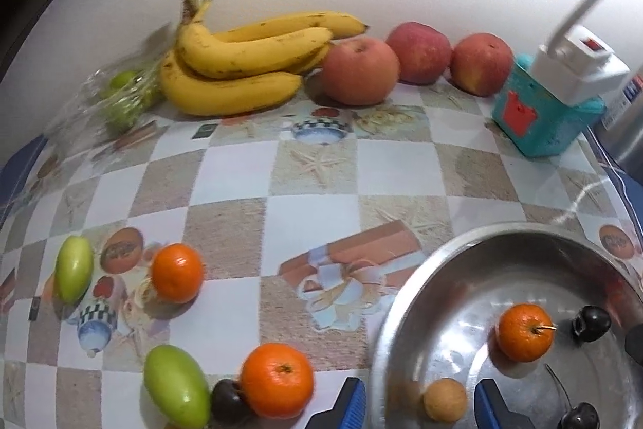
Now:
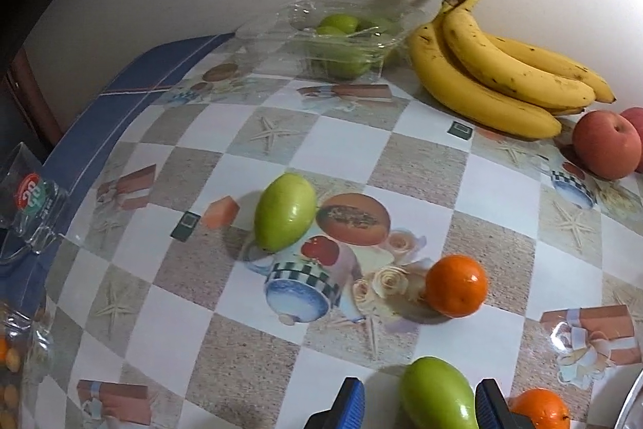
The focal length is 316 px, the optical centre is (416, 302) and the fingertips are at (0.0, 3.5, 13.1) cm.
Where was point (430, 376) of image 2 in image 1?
[152, 365]
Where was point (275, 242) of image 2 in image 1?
[67, 296]
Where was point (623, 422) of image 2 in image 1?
[398, 356]
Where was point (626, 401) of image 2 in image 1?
[381, 328]
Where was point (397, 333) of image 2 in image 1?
[154, 335]
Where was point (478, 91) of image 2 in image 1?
[213, 88]
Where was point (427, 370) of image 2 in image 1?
[150, 356]
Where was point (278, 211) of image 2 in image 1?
[63, 270]
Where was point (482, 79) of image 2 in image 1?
[215, 76]
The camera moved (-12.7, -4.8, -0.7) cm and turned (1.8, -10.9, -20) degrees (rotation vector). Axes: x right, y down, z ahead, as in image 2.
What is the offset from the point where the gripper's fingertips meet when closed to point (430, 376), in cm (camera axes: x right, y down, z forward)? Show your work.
Match in image 1: (152, 365)
Lens distortion: too large to triangulate
Estimated depth ≈ 15.5 cm
Right of the camera = (x - centre x) × depth / focal length = (430 - 416) × 15.5 / 316 = 0.7 cm
Down from the camera = (y - centre y) × depth / focal length = (376 - 302) × 15.5 / 316 = 3.6 cm
Offset = (right, down, depth) - fingertips = (0.7, 3.6, 15.5) - (0.0, 3.5, 13.1) = (0.7, 0.1, 2.4) cm
Is that point where the fingertips would close? no
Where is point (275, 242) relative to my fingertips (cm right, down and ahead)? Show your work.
Match in image 1: (67, 296)
Lens distortion: too large to triangulate
Estimated depth ≈ 17.4 cm
Right of the camera ≈ -8.5 cm
Down from the camera ≈ -3.6 cm
Offset = (right, down, depth) - fingertips = (-8.5, -3.6, 17.4) - (0.0, 3.5, 13.1) = (-8.5, -7.1, 4.3) cm
Is that point where the fingertips would close? no
